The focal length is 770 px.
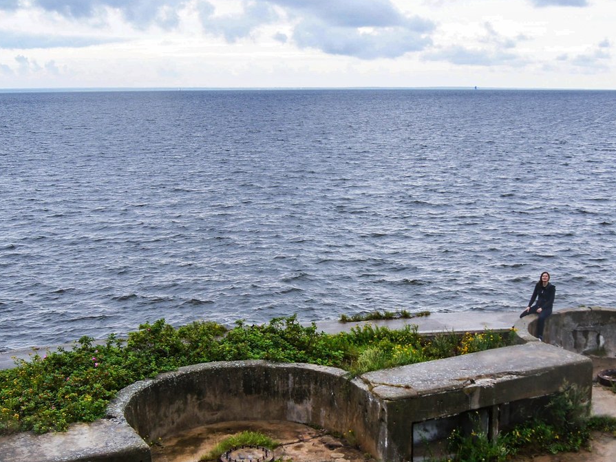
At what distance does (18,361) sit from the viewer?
14216 millimetres

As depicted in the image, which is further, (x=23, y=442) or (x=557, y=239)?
(x=557, y=239)

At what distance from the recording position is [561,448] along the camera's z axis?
12395mm

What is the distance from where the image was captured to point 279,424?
13541mm

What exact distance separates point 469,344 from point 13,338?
794 inches

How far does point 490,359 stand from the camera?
13.2m

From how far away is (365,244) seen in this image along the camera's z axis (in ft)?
140

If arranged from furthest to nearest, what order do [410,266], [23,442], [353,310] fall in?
[410,266] → [353,310] → [23,442]

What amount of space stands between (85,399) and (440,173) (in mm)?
63777

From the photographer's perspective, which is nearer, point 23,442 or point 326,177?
point 23,442

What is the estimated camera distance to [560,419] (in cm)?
1276

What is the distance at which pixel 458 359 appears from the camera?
13.2 meters

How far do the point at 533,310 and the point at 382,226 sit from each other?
3165 centimetres

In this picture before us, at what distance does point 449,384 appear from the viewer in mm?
11958

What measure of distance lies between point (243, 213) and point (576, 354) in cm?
3884

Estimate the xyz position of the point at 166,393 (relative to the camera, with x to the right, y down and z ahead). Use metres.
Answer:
(-2.35, 2.73, 12.99)

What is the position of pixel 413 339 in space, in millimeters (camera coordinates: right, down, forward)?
(2103, 2170, 15204)

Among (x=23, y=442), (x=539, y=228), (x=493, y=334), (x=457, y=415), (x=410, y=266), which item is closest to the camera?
(x=23, y=442)

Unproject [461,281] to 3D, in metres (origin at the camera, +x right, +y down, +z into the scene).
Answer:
(7.09, 2.32, 35.18)

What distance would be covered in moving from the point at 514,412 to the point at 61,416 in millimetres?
7182

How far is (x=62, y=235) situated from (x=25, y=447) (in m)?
36.6

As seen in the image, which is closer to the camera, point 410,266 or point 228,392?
point 228,392

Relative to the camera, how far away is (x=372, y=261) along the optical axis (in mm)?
38809
